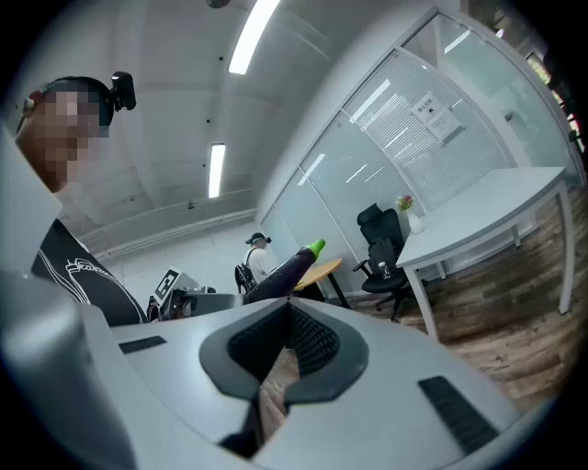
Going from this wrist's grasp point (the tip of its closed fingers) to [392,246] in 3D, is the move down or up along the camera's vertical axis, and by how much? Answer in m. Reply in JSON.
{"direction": "down", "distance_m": 0.095}

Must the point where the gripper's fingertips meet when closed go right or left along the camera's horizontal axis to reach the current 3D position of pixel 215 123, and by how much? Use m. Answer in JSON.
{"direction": "left", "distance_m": 1.390}

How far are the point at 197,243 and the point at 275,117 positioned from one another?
3.38 m

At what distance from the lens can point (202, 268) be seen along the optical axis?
292.3 cm

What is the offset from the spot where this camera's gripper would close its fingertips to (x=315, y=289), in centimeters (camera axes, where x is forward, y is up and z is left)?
(252.2, -109.4, -44.8)

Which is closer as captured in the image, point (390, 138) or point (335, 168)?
point (390, 138)

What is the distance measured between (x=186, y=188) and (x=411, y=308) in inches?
177.19

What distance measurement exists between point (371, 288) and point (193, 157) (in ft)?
11.93

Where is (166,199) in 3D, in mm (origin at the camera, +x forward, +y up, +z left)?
(2641, 787, 3072)

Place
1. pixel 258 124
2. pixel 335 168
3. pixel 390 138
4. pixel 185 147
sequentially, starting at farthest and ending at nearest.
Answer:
1. pixel 258 124
2. pixel 185 147
3. pixel 335 168
4. pixel 390 138

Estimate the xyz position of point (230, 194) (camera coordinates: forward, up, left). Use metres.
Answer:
(3.239, 0.949, 1.580)

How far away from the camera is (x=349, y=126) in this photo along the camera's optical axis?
143.9 cm

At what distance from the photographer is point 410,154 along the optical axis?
1.07 m

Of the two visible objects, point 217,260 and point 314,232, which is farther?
point 217,260

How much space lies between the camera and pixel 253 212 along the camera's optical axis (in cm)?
381.3

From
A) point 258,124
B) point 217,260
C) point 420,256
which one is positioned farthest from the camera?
point 217,260

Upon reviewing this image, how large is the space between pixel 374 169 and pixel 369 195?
31.6cm

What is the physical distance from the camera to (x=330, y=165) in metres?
1.84

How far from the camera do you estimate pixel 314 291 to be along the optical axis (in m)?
2.60

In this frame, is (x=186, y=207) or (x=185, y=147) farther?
(x=186, y=207)

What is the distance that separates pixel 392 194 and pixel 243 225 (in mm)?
3525

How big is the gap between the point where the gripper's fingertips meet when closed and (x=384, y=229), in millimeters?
1660

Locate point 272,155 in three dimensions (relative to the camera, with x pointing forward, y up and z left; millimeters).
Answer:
(2638, 1577, 432)

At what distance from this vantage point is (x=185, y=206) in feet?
8.65

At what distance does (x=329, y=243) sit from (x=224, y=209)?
2.95m

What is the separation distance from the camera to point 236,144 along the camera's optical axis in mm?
2527

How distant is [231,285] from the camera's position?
119.80 inches
